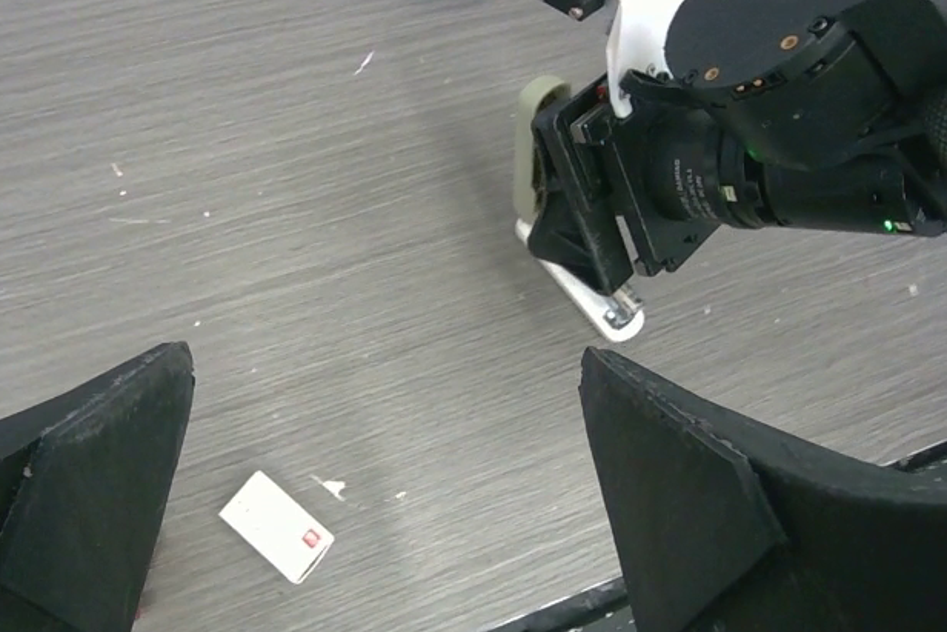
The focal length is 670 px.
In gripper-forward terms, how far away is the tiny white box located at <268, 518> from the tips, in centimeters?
Still 5 centimeters.
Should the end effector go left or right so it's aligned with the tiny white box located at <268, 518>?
Looks like left.
